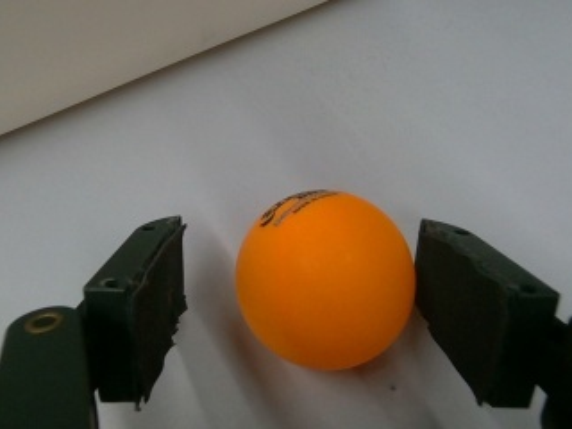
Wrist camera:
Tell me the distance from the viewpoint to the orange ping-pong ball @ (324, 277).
about 0.074 m
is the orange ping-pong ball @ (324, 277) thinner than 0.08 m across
yes
